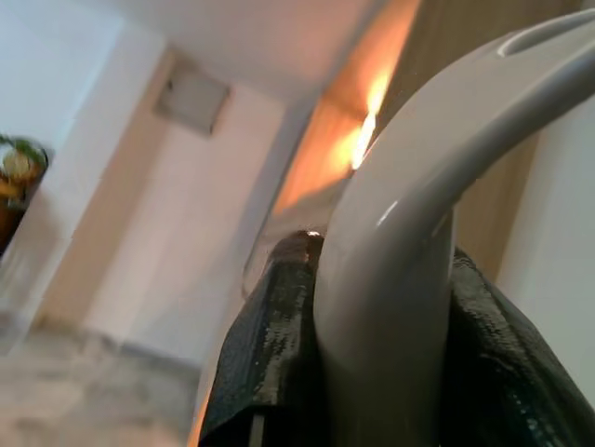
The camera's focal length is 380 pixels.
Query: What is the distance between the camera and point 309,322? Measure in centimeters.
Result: 6.0 cm
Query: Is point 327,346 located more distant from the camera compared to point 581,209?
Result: No
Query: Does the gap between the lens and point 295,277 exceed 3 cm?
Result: Yes
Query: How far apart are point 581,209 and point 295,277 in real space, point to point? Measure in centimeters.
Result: 94.3 cm
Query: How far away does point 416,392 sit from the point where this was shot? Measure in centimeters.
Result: 6.0 cm
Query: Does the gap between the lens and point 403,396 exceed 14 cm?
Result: No
